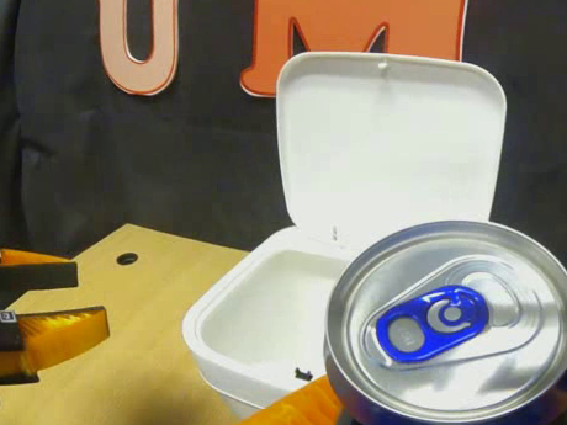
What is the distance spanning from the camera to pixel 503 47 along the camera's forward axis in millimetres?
412

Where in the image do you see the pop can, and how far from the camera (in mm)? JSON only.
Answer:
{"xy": [455, 335], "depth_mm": 81}

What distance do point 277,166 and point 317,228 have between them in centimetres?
32.9

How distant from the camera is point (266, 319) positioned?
0.368 metres

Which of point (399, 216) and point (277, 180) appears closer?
point (399, 216)

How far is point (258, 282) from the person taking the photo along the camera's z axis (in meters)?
0.364

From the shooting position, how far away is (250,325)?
0.345 metres

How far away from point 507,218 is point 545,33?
1.117ft

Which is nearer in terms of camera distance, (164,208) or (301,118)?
(301,118)

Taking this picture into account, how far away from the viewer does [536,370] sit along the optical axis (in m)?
0.069

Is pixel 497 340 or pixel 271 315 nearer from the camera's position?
pixel 497 340

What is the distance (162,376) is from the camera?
570 millimetres

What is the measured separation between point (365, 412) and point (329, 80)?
11.35 inches

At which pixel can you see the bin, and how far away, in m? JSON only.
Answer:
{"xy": [252, 325], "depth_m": 0.346}

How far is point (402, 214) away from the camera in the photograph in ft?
1.125

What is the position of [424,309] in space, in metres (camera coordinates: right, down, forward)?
(0.032, 0.027, 0.088)

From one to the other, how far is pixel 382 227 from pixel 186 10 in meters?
0.558

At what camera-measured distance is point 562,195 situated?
49.1cm

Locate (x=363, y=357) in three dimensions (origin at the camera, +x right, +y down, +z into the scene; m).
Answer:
(0.017, 0.040, 0.089)
